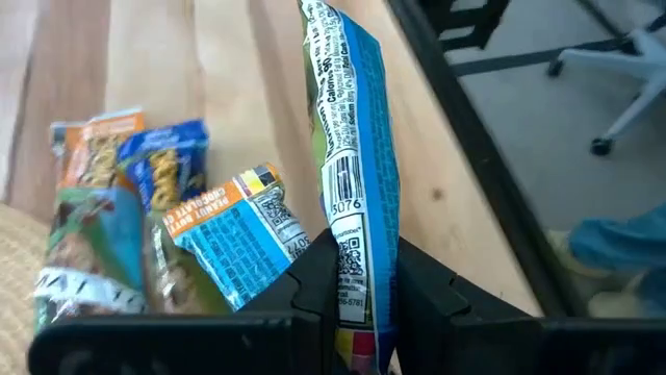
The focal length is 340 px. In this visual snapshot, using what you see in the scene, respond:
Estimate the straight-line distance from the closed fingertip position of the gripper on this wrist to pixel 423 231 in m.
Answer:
0.061

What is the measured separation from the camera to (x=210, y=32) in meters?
0.216

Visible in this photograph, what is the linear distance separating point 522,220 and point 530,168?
3.763 feet

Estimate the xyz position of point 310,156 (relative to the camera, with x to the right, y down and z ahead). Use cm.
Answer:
(-1.3, -1.8, 17.8)

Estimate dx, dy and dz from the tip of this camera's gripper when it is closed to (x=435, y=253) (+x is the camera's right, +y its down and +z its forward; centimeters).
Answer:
(3.7, 1.0, 4.8)

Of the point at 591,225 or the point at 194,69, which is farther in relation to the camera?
the point at 591,225

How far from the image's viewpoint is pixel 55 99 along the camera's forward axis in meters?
0.186

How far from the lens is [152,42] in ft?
0.688

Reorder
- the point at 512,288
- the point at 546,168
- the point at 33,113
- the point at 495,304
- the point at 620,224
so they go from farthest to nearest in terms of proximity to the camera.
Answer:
the point at 546,168
the point at 620,224
the point at 33,113
the point at 512,288
the point at 495,304

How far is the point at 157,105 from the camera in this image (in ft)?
0.616

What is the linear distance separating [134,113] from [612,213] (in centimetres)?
136.7

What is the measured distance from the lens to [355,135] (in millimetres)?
89

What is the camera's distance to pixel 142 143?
0.157m

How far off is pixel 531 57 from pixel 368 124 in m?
1.630

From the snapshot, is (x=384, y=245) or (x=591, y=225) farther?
(x=591, y=225)

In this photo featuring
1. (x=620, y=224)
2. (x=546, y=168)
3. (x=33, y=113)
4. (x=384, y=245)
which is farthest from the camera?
(x=546, y=168)

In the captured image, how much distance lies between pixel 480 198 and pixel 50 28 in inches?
10.94

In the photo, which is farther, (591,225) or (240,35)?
(591,225)

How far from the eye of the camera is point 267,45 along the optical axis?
21.4 cm

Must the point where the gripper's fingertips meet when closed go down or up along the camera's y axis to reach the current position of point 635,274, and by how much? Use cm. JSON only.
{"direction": "down", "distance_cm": 20.6}

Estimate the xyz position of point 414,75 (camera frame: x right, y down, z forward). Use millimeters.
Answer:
(49, -71, 207)

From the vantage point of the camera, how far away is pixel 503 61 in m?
1.385

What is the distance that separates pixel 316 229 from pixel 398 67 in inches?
4.64

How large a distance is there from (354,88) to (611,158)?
1473mm

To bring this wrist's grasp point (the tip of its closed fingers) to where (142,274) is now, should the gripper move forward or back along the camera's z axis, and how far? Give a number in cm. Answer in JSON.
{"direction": "forward", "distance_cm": 2.1}

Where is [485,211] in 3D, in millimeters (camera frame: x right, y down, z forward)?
(75, 11, 168)

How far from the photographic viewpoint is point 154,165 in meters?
0.150
